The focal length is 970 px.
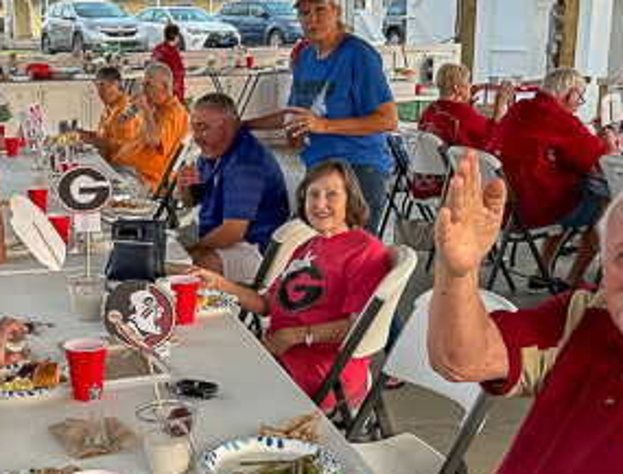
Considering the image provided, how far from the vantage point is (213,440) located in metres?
1.92

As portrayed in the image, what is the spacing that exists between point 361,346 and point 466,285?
1037 mm

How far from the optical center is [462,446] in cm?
228

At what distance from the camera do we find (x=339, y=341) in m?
3.00

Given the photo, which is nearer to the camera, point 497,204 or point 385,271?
point 497,204

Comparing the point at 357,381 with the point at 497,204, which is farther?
the point at 357,381

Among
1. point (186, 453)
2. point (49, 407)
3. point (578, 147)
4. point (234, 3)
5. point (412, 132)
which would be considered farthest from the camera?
point (234, 3)

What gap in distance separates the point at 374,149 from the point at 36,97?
7370 mm

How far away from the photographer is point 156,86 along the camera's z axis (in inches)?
240

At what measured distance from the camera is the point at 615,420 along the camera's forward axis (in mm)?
1707

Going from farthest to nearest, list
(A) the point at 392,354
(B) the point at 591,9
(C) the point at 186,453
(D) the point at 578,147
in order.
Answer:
(B) the point at 591,9 → (D) the point at 578,147 → (A) the point at 392,354 → (C) the point at 186,453

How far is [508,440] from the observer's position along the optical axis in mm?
3986

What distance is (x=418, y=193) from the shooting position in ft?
22.6

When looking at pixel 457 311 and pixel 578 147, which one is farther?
pixel 578 147

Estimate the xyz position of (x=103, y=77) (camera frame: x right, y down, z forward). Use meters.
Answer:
(-1.53, -1.18, 7.13)

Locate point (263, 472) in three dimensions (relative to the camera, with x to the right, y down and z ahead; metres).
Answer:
(-0.09, 0.43, 1.75)

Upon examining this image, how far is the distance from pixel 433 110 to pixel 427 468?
4.86 meters

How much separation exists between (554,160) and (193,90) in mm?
7268

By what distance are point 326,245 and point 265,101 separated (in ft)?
32.0

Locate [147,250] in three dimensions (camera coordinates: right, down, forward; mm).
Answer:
(-492, 38, 2883)

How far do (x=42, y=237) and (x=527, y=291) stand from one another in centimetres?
419

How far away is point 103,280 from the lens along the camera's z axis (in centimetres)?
310

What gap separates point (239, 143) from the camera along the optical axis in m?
4.29
